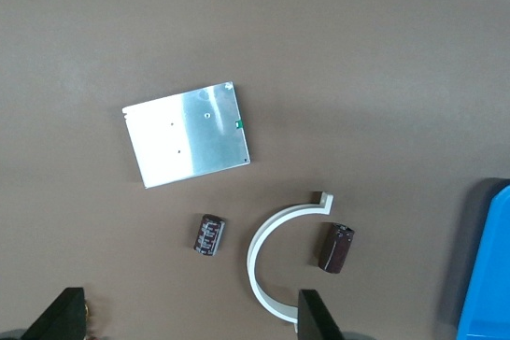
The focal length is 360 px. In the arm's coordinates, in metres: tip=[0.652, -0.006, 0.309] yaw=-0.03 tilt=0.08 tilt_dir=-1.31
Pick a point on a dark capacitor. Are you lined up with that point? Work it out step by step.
Dark capacitor: at (209, 236)
Going straight down, the gripper lands at: (200, 180)
Offset right in the image: about 0.010 m
Offset up in the image: about -0.069 m
Image right, in the arm's axes = (cos(yaw), sin(yaw)) = (cos(-0.03), sin(-0.03)) = (1.000, -0.030)
Image up, in the arm's axes = (-sin(yaw), cos(yaw)) = (0.030, 1.000)
Move = offset right * image right + offset up * image up = 0.010 * (1.000, -0.030) + (-0.069) * (0.030, 1.000) = (0.008, -0.069) m
Target = tip + move = (0.652, -0.006) + (0.008, -0.069) = (0.660, -0.075) m
Length of the move = sqrt(0.008^2 + (-0.069)^2) = 0.069 m
Lined up (within 0.02 m)? 0.069 >= 0.02, so no
